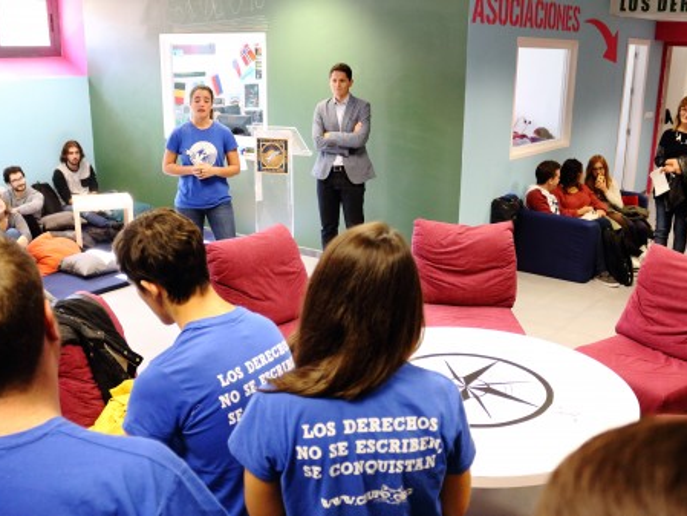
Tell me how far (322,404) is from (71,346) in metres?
1.46

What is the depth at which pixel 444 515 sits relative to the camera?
1.66m

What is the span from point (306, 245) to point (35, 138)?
11.1 feet

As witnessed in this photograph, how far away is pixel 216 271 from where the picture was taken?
392 centimetres

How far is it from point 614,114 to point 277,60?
3.93 metres

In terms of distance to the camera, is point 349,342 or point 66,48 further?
point 66,48

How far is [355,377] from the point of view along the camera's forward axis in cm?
146

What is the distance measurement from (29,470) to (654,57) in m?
9.43

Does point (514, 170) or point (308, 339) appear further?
point (514, 170)

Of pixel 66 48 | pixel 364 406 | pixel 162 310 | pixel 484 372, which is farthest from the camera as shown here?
pixel 66 48

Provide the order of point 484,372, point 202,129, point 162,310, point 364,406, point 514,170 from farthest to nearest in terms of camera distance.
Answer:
point 514,170 → point 202,129 → point 484,372 → point 162,310 → point 364,406

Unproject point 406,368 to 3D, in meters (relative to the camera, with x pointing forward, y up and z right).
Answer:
(1.54, -0.23, 0.13)

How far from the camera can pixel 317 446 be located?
1.43 m

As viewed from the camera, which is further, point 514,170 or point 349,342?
point 514,170

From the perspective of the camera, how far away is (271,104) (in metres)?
7.04

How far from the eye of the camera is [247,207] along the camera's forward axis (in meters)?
7.56

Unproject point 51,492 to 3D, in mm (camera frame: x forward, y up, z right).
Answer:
(1102, -350, -437)

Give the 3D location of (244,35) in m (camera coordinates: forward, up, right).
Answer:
(7.05, 2.13, -0.95)

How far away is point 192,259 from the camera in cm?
203

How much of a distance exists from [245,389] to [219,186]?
3751 mm

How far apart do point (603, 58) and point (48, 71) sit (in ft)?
20.0

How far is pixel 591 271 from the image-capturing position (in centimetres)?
628

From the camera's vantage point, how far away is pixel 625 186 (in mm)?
9529
